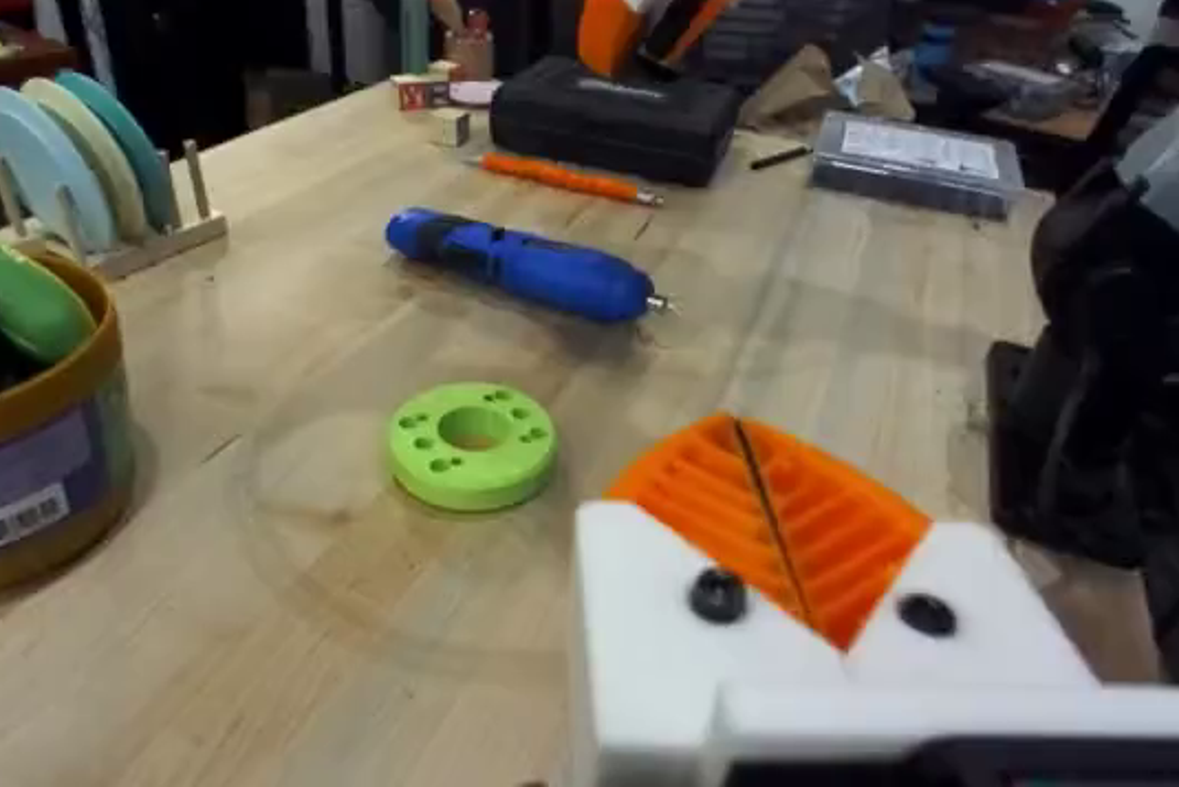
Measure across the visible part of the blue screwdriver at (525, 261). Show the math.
Physical size ~ 4.6 cm
Edge pixels: (515, 298), (533, 234)
Apparent size = sqrt((533 - 515)**2 + (298 - 234)**2) = 66 px
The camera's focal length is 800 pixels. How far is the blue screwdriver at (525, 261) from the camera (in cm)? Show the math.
Depth = focal length * physical size / apparent size = 800 * 4.6 / 66 = 55.8 cm
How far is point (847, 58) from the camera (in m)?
1.611
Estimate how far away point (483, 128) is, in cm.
87.4
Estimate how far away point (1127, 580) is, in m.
0.396
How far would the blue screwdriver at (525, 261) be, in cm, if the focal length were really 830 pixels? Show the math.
Depth = focal length * physical size / apparent size = 830 * 4.6 / 66 = 57.8 cm
